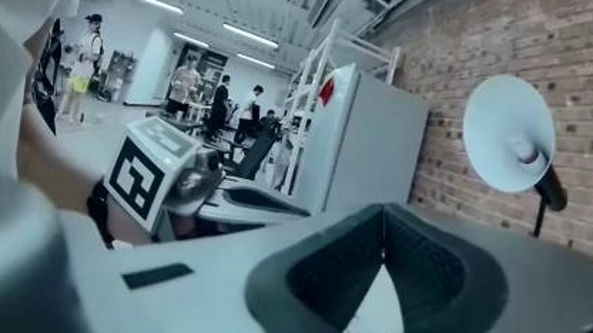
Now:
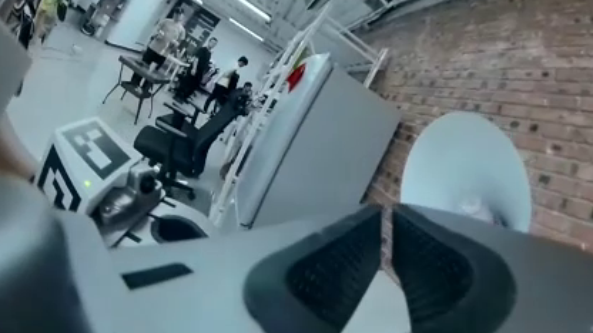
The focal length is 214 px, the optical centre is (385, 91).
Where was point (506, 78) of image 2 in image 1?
[516, 48]
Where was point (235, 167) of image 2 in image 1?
[286, 188]
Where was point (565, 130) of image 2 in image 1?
[578, 81]
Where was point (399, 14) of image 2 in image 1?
[401, 12]
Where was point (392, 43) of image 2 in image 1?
[402, 40]
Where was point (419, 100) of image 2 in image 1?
[442, 86]
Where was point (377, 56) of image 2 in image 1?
[391, 56]
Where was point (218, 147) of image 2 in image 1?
[260, 176]
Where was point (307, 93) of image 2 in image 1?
[343, 104]
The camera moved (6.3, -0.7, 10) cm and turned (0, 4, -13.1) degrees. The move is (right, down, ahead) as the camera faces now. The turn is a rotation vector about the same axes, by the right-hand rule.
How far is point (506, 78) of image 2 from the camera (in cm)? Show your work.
In image 1: (516, 48)
Lens distortion: too large to triangulate
Depth ≈ 92.5 cm
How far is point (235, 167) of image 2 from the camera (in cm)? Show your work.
In image 1: (286, 188)
Lens distortion: too large to triangulate
Depth ≈ 117.8 cm
